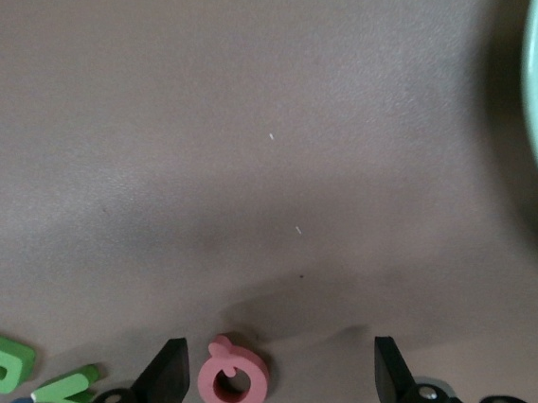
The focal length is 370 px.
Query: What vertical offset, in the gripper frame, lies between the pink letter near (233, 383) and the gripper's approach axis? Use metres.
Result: Down 0.023 meters.
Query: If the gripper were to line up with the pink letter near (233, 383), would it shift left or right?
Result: Left.
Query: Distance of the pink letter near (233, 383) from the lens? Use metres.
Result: 0.177 meters.
